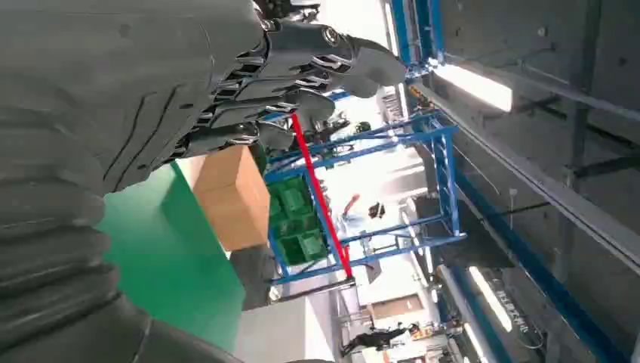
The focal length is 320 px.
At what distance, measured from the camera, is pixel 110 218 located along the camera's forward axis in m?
0.503

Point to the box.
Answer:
[229, 197]

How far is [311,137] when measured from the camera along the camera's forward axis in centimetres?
350.0
